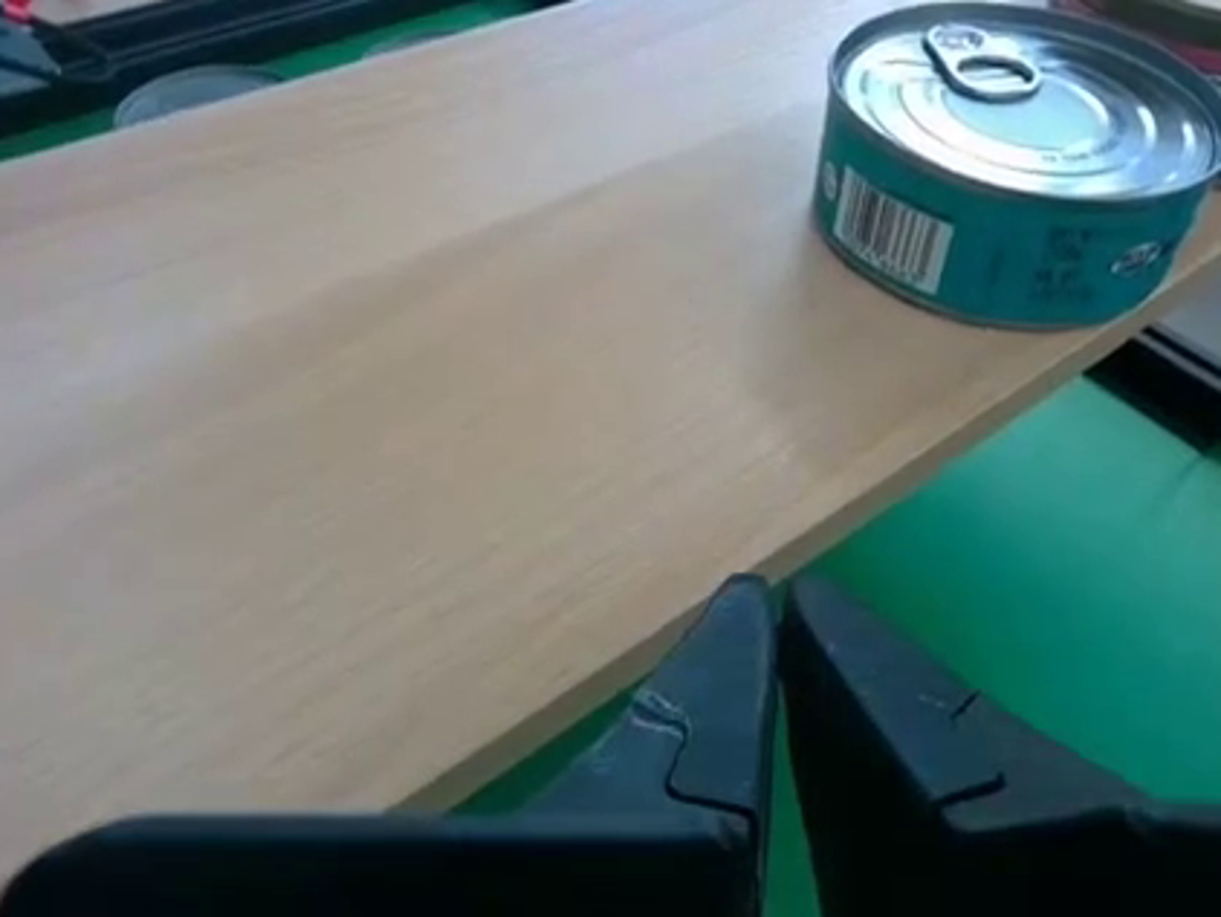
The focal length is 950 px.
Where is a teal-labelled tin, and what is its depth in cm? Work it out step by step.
Position in the image: (1028, 163)
Opposite edges: (819, 141), (1203, 191)
Span in the image = √((1203 - 819)² + (191 - 141)²) = 387 px
Physical span ≈ 7.6 cm
Depth = focal length × physical span / span in the image = 950 × 7.6 / 387 = 18.7 cm
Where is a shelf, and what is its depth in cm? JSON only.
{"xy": [366, 383], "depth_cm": 17.9}
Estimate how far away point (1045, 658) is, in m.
0.31
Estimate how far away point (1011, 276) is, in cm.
18.7
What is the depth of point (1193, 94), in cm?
20.6
